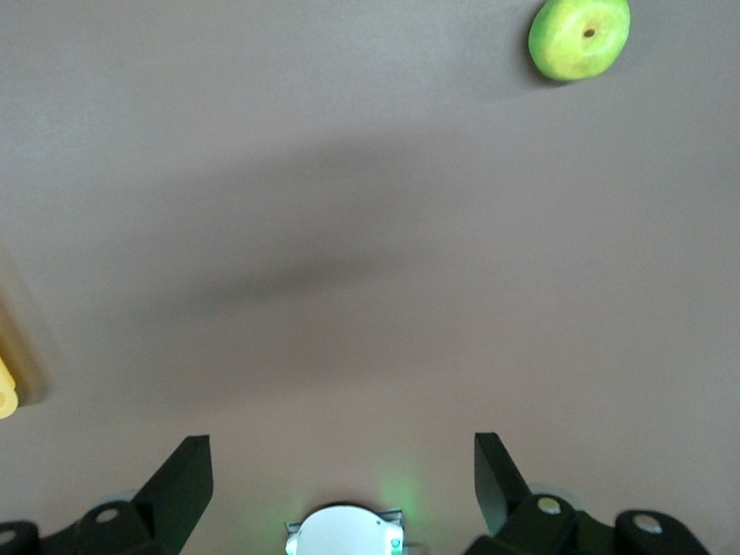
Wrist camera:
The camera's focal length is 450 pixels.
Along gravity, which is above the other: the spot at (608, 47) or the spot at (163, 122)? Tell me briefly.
The one that's higher is the spot at (608, 47).
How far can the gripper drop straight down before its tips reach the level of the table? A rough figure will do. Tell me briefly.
The tool tip's height over the table is 371 mm.
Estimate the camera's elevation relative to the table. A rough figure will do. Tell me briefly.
The lens's height over the table is 499 mm.
